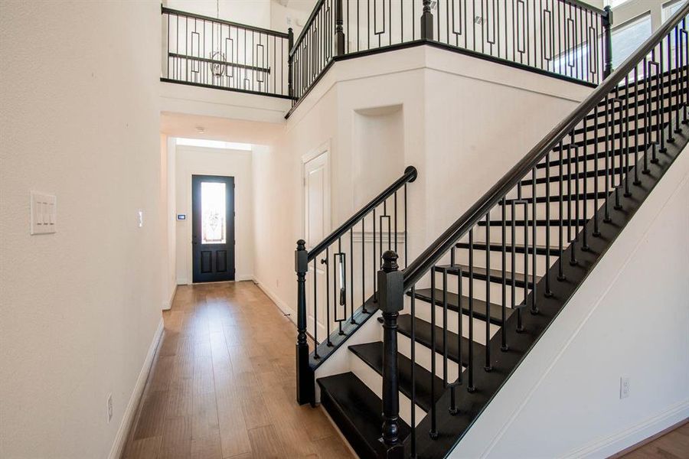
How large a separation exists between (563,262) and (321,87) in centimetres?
265

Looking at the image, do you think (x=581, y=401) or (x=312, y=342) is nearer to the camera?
(x=581, y=401)

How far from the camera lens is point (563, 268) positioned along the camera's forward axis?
1.82m

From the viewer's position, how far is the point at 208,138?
5332 mm

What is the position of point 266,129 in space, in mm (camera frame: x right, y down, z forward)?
(-1110, -1428, 4918)

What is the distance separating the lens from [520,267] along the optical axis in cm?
244

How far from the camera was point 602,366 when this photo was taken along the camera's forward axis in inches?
75.4

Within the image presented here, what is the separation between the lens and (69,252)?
1.29 meters

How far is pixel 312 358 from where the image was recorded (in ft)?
8.52

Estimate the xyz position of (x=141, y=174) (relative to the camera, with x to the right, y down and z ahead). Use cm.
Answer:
(-162, -44, 274)

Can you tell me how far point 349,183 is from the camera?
3.10 m

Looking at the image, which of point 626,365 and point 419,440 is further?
point 626,365

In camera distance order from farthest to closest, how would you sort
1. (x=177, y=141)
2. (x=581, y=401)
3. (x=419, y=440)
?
(x=177, y=141)
(x=581, y=401)
(x=419, y=440)

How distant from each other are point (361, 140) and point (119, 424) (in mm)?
2690

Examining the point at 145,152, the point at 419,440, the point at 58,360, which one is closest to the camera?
the point at 58,360

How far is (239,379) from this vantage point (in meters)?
2.91

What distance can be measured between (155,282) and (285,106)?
2.74 m

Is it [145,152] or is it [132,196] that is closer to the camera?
[132,196]

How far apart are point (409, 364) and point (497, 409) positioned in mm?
679

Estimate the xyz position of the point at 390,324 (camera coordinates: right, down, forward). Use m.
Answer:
(0.19, 0.40, 1.44)

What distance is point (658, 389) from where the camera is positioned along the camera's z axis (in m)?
2.16

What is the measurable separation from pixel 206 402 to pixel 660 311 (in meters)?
3.09

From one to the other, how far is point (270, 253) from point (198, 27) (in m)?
4.26
